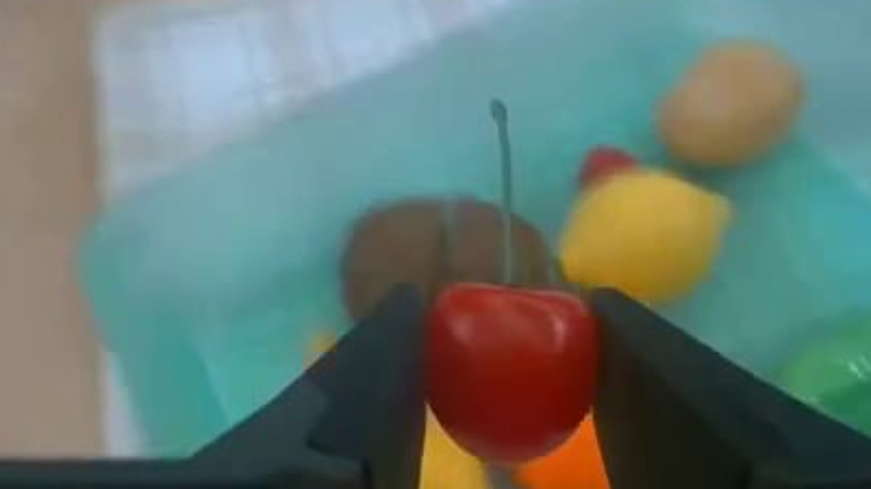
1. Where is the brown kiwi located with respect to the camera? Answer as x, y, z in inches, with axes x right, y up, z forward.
-0.5, -0.4, 8.2
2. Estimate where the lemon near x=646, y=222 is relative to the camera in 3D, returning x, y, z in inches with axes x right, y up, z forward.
2.5, -0.1, 8.4
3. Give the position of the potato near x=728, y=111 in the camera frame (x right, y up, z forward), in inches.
3.9, 1.4, 9.4
